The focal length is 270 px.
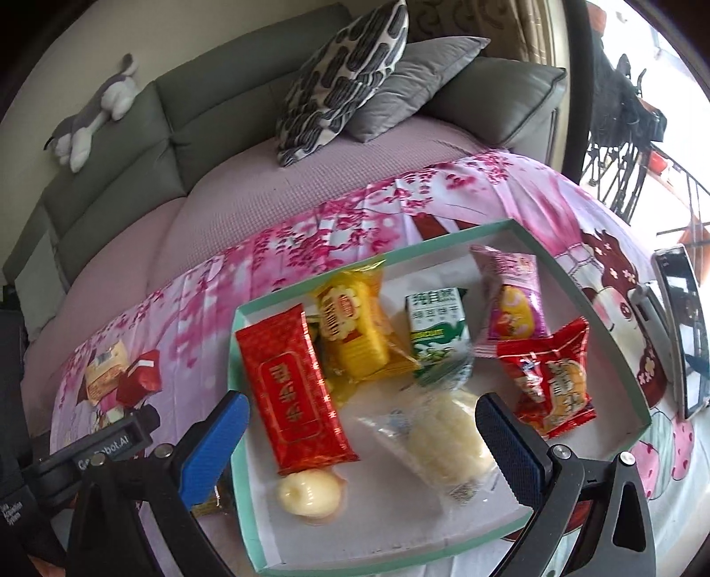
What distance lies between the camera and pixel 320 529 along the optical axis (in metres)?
0.147

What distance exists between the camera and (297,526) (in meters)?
0.150

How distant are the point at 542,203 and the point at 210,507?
486mm

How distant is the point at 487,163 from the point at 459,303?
1.017 feet

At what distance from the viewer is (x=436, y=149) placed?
422 mm

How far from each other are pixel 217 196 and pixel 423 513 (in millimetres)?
624

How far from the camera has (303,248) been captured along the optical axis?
32.6 cm

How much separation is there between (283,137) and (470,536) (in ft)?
2.153

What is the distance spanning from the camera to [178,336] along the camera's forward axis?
0.290 m

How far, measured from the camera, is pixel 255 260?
332 millimetres

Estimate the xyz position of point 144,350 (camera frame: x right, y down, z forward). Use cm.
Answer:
(-30.2, 5.3, 29.2)

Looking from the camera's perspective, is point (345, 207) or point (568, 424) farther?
point (345, 207)

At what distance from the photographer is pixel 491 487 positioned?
0.139 m

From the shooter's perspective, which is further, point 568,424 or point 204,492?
point 568,424

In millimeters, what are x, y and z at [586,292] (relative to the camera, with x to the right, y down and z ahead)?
(220, -20, 198)

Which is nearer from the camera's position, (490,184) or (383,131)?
(490,184)

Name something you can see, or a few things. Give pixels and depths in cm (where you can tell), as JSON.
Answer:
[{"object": "pale round candy", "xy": [309, 491], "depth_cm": 13.7}, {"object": "stand", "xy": [654, 319]}, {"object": "green-and-white biscuit pack", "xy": [437, 322], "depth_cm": 19.2}, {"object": "green-rimmed box", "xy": [617, 363]}, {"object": "plush toy", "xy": [96, 111]}, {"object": "yellow packet", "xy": [353, 329], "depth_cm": 17.9}]

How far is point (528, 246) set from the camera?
227 millimetres
